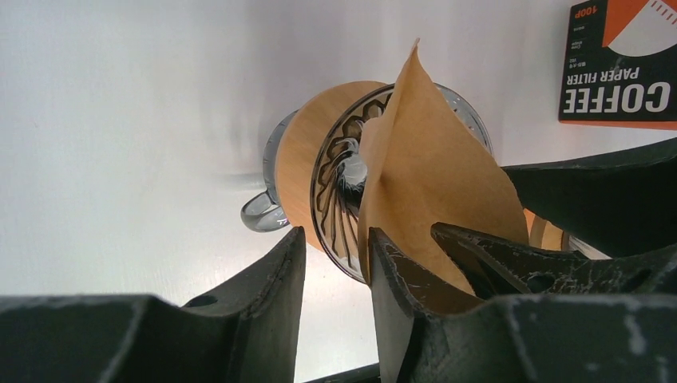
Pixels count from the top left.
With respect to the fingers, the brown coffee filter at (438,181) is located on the right.
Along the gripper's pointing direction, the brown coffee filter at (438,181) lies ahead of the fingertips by 1.7 cm.
